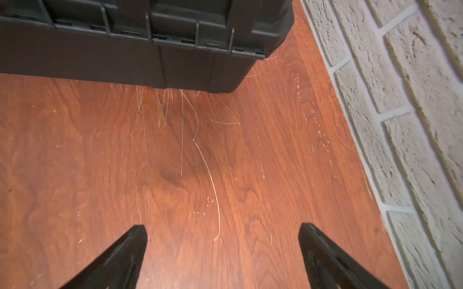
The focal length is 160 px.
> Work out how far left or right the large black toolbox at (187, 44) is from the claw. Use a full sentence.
To line the gripper up with the large black toolbox at (187, 44), it needs to move 1.2 in left.
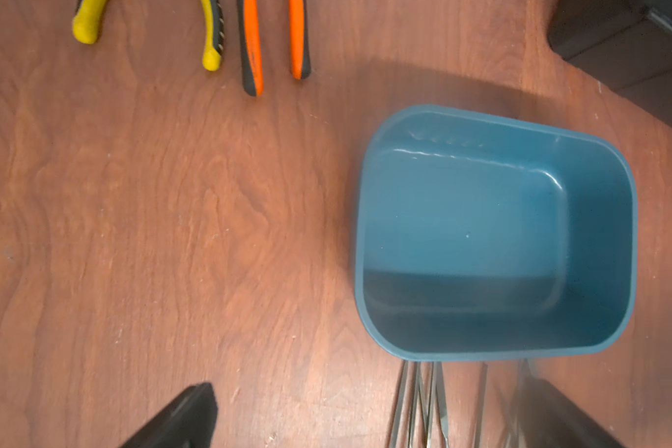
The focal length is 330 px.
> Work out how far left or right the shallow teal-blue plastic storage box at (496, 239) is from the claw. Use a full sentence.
To line the gripper up with the shallow teal-blue plastic storage box at (496, 239), it needs to move 4.8 in right.
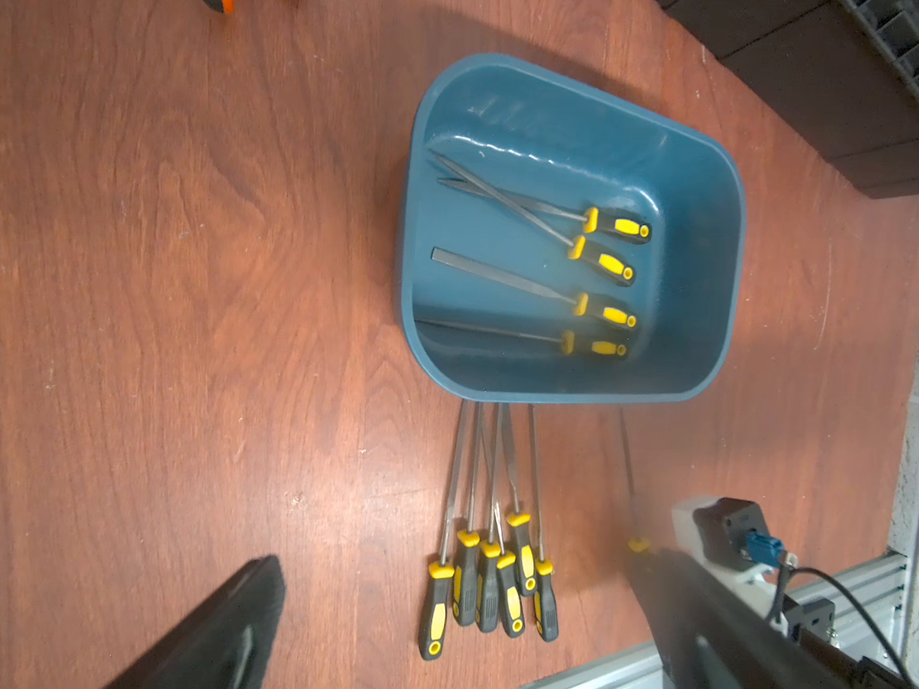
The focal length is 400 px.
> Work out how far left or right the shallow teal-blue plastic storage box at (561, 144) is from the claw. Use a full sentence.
To line the gripper up with the shallow teal-blue plastic storage box at (561, 144), it needs to move 2.4 in right.
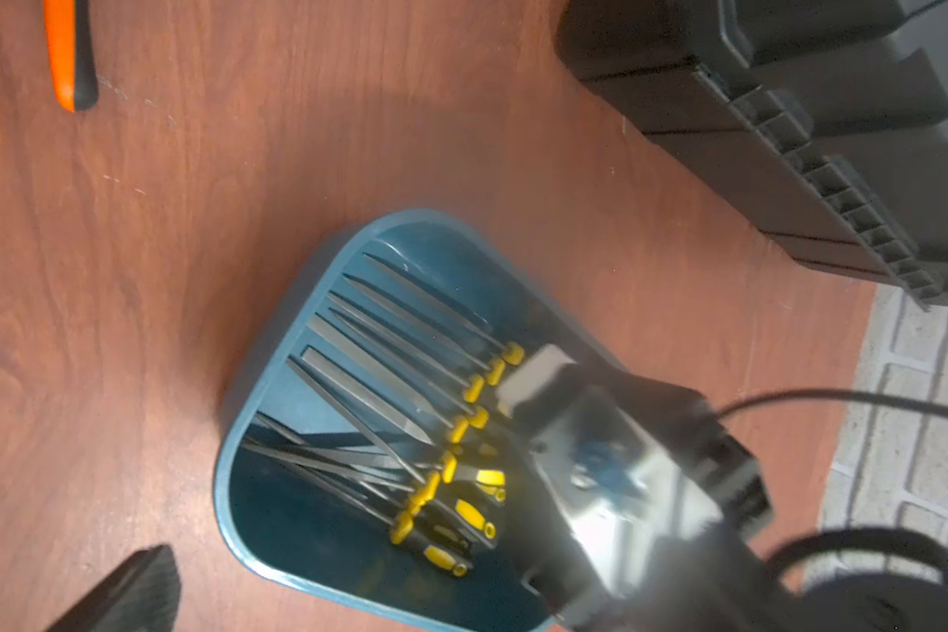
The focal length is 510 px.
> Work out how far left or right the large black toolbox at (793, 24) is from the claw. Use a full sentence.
To line the gripper up with the large black toolbox at (793, 24), it needs to move 6.2 in right.
